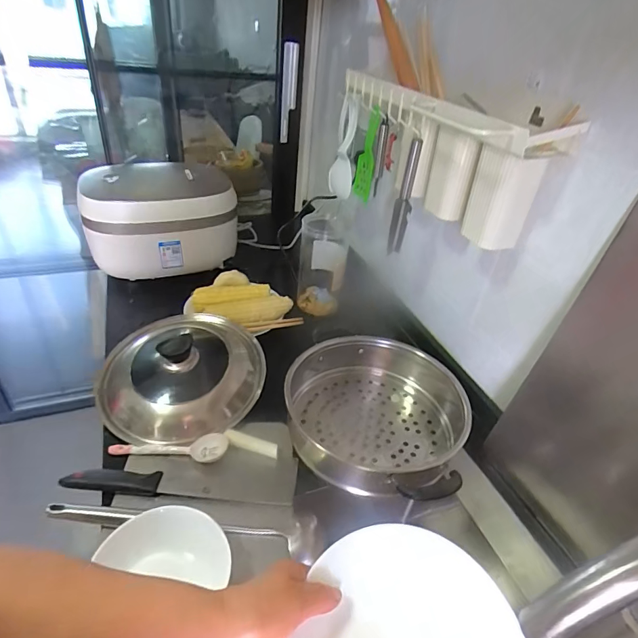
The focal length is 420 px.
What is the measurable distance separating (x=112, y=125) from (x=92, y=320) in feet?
3.000

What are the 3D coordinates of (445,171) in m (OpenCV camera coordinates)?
(0.190, -0.220, 0.626)

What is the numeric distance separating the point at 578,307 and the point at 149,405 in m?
0.613

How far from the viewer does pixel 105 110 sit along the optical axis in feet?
4.313

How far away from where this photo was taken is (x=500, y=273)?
2.122 ft

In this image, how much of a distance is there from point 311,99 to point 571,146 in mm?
908

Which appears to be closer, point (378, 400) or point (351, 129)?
point (378, 400)

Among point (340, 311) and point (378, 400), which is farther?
point (340, 311)

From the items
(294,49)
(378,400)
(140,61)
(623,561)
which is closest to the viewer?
(623,561)

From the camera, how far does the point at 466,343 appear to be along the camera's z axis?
73.4cm

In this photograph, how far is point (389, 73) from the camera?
849mm

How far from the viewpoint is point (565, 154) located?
504 mm

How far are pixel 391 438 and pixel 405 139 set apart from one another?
1.582 feet

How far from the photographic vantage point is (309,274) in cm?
96.5

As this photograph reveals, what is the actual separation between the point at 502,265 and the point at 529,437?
25.6 centimetres

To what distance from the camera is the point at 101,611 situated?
29.2cm

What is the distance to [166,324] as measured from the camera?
2.496ft

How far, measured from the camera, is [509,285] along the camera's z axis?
2.113ft

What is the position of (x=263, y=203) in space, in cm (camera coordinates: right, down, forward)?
(-25.9, -54.2, 196.4)

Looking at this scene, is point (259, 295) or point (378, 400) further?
point (259, 295)

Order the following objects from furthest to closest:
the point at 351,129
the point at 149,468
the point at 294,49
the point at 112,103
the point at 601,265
the point at 112,103
the point at 294,49
the point at 351,129
the point at 149,468
the point at 601,265

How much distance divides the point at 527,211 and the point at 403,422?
1.192ft

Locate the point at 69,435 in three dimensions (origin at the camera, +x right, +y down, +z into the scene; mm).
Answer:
(-838, 392, 1405)
